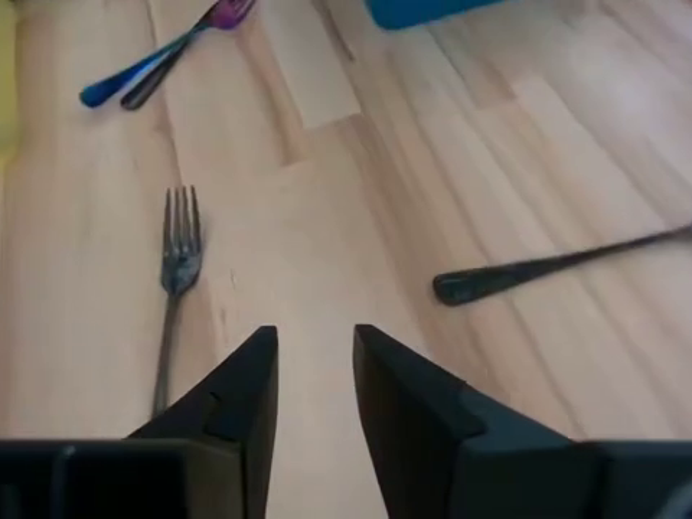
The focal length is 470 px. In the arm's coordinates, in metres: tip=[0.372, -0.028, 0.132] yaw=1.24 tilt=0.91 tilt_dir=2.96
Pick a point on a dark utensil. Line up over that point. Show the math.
Dark utensil: at (463, 286)
Going straight down, the gripper lands at: (353, 444)
Gap right in the picture ≈ 0.065 m
Gap up in the picture ≈ 0.078 m
Picture right, in the arm's axes = (cos(yaw), sin(yaw)) = (cos(1.24), sin(1.24)) = (0.325, 0.946)
Picture up, in the arm's axes = (-sin(yaw), cos(yaw)) = (-0.946, 0.325)
Move = gap right × picture right + gap up × picture up = 0.065 × (0.325, 0.946) + 0.078 × (-0.946, 0.325) = (-0.053, 0.087) m
Target = tip + move = (0.372, -0.028) + (-0.053, 0.087) = (0.319, 0.059) m
Length of the move = √((-0.053)² + 0.087²) = 0.102 m
Lined up already (within 0.02 m)? 0.102 ≥ 0.02, so no
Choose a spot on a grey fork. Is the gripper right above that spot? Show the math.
Grey fork: at (182, 250)
Going straight down, the gripper lands at: (353, 444)
Gap right in the picture ≈ -0.098 m
Gap up in the picture ≈ 0.119 m
Picture right, in the arm's axes = (cos(yaw), sin(yaw)) = (cos(1.24), sin(1.24)) = (0.325, 0.946)
Picture up, in the arm's axes = (-sin(yaw), cos(yaw)) = (-0.946, 0.325)
Move = gap right × picture right + gap up × picture up = -0.098 × (0.325, 0.946) + 0.119 × (-0.946, 0.325) = (-0.144, -0.054) m
Target = tip + move = (0.372, -0.028) + (-0.144, -0.054) = (0.228, -0.082) m
Length of the move = √((-0.144)² + (-0.054)²) = 0.154 m
Lined up (within 0.02 m)? 0.154 ≥ 0.02, so no
